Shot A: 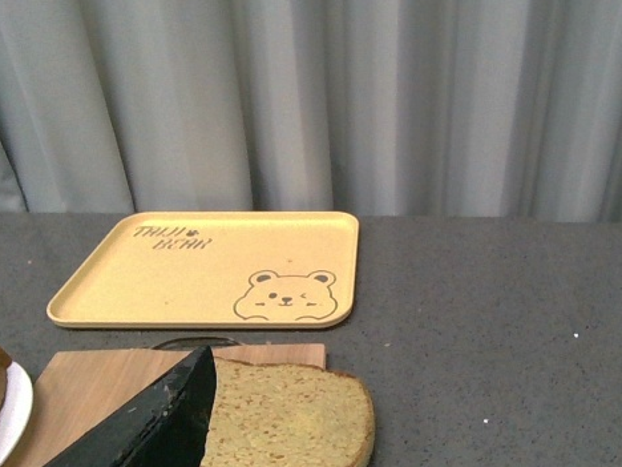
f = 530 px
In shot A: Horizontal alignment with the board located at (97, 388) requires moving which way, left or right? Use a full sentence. Horizontally, the board located at (97, 388) is offset from the gripper to the left.
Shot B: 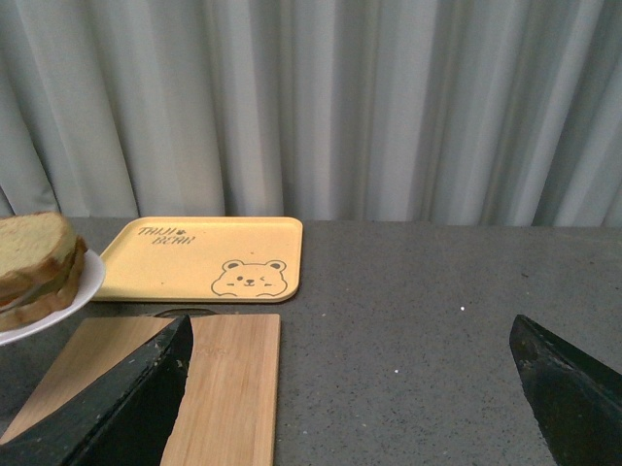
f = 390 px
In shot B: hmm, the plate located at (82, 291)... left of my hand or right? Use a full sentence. The plate located at (82, 291) is positioned to the gripper's left.
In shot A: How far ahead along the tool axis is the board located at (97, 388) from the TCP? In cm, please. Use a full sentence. In the gripper's forward direction, the gap from the tips to the board located at (97, 388) measures 23.5 cm.
